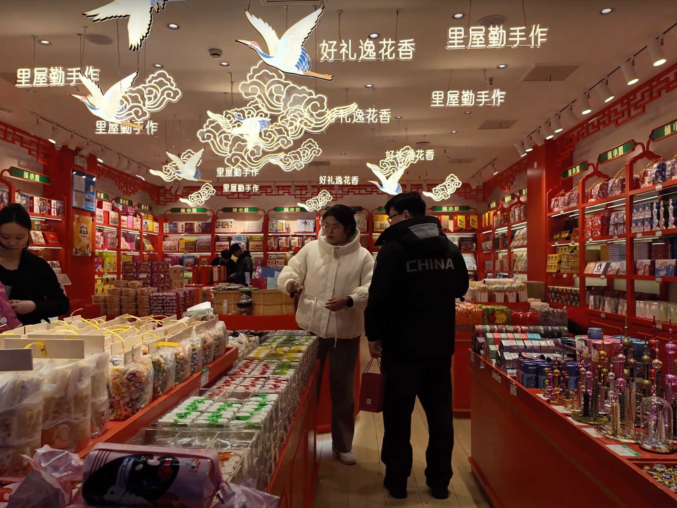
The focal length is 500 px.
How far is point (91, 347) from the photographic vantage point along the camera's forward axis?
4.98 ft

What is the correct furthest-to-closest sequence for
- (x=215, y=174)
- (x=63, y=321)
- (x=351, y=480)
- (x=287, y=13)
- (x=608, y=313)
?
(x=215, y=174)
(x=608, y=313)
(x=287, y=13)
(x=351, y=480)
(x=63, y=321)

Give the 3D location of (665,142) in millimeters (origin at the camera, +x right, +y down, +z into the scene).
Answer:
(3657, -1247, 5709)

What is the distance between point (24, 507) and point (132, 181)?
1201 centimetres

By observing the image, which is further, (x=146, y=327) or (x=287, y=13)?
(x=287, y=13)

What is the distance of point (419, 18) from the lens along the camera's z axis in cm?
445

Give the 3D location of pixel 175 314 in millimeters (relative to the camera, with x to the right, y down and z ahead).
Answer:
(-1725, 636, 5243)

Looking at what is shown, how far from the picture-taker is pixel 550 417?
216 cm

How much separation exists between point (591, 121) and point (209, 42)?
210 inches

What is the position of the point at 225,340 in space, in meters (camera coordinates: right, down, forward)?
(-0.62, 0.47, 2.72)

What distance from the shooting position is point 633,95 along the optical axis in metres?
6.11

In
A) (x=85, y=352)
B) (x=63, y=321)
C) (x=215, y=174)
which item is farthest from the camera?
(x=215, y=174)

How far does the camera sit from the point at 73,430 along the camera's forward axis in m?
1.24

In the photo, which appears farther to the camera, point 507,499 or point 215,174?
point 215,174

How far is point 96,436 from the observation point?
1.36 meters

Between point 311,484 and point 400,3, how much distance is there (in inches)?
147

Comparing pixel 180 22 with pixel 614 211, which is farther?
pixel 614 211

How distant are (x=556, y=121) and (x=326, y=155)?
432cm

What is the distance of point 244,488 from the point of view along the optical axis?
3.28ft

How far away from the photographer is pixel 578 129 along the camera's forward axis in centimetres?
758

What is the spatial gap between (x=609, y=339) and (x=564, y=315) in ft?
7.64

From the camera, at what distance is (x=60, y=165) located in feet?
28.2

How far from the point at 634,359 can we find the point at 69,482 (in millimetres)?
2309
